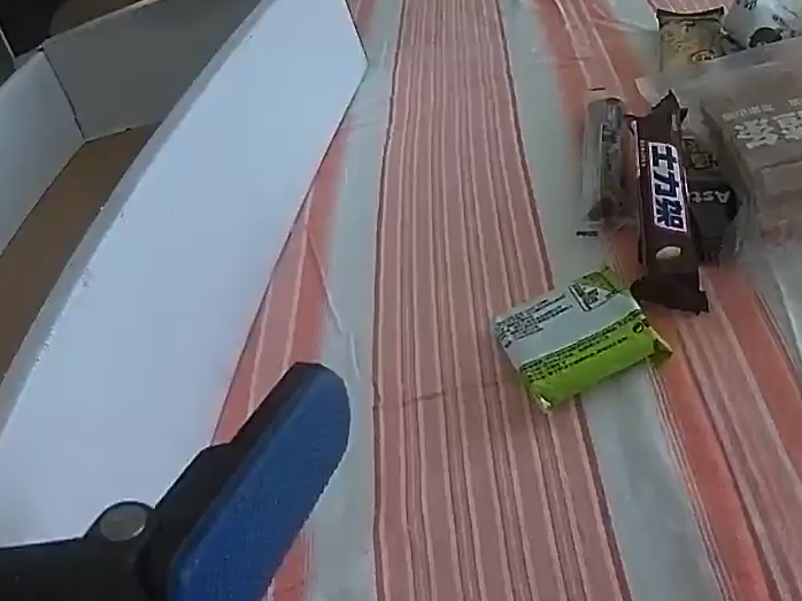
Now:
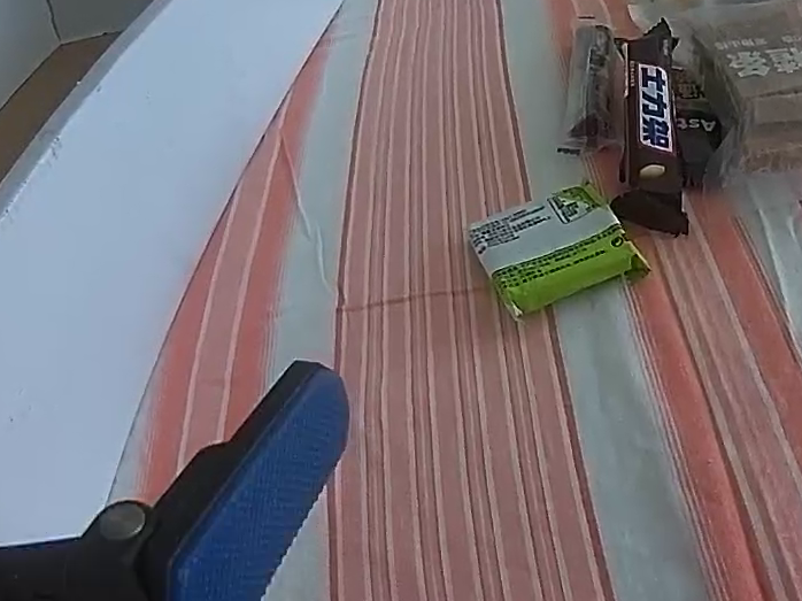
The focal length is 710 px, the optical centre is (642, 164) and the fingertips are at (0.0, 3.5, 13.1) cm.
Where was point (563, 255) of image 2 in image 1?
[586, 344]
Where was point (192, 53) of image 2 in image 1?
[209, 164]
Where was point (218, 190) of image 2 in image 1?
[251, 292]
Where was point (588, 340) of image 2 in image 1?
[617, 428]
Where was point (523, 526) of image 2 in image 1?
out of view
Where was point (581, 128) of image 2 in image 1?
[597, 210]
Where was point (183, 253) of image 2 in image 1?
[221, 359]
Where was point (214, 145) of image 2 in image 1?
[241, 250]
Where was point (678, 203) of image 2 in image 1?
[696, 283]
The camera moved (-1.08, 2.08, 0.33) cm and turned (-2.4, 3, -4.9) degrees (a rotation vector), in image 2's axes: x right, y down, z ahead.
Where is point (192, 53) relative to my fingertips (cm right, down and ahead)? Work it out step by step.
Match in image 1: (209, 164)
Lens distortion: too large to triangulate
Depth by eye ~ 27.1 cm
Right of the camera ~ -20.4 cm
Down from the camera ~ -5.0 cm
From the fingertips = (right, down, depth) - fingertips = (-20.4, -5.0, 27.1) - (0.0, 3.5, 13.1) = (-20.4, -8.5, 14.0) cm
Between the fingers? no
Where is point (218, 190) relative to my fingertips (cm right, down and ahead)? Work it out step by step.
Match in image 1: (251, 292)
Lens distortion: too large to triangulate
Depth by eye ~ 29.4 cm
Right of the camera ~ -20.2 cm
Down from the camera ~ 1.2 cm
From the fingertips = (right, down, depth) - fingertips = (-20.2, 1.2, 29.4) - (0.0, 3.5, 13.1) = (-20.2, -2.3, 16.3) cm
Between the fingers? no
